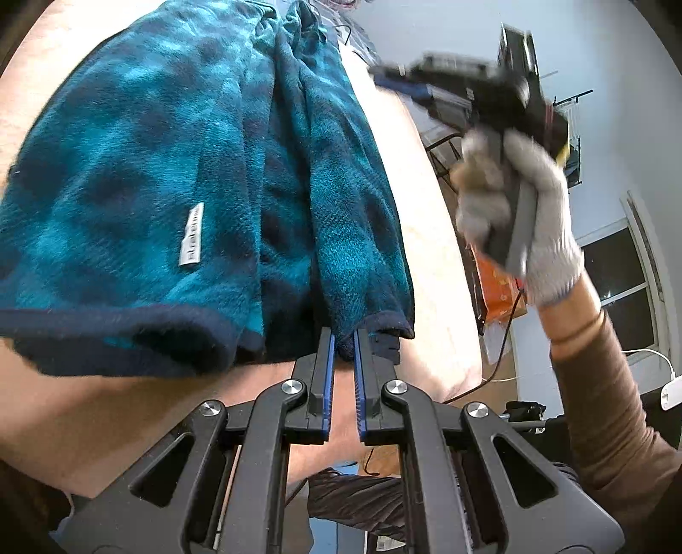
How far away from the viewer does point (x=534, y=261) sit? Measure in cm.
Approximately 11.9 centimeters.
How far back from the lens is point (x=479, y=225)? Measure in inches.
Approximately 5.2 inches.
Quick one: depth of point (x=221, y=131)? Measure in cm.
Approximately 12.6 centimeters.
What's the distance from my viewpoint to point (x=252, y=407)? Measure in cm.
Approximately 7.2 centimeters.
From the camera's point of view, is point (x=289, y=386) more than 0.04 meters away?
Yes.
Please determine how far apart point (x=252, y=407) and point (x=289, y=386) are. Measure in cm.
Approximately 1.4 centimeters.
